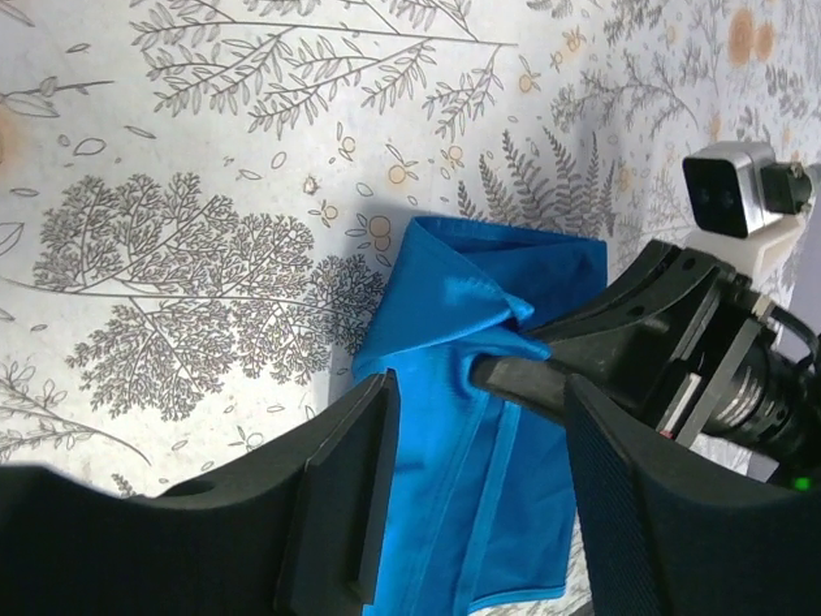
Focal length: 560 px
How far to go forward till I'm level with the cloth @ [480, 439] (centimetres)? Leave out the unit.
4.9
